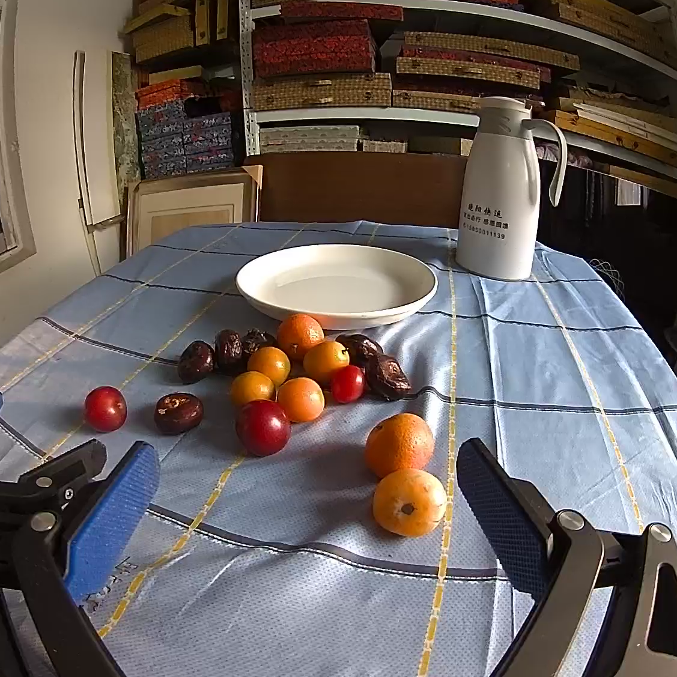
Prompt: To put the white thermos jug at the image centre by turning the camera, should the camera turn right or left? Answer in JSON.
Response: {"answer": "right"}

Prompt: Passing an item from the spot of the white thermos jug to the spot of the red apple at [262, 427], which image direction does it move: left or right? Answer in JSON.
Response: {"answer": "left"}

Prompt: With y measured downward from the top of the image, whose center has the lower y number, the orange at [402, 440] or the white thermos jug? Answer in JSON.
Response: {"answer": "the white thermos jug"}

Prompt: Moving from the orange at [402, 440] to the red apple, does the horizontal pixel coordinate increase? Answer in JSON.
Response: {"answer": "no"}

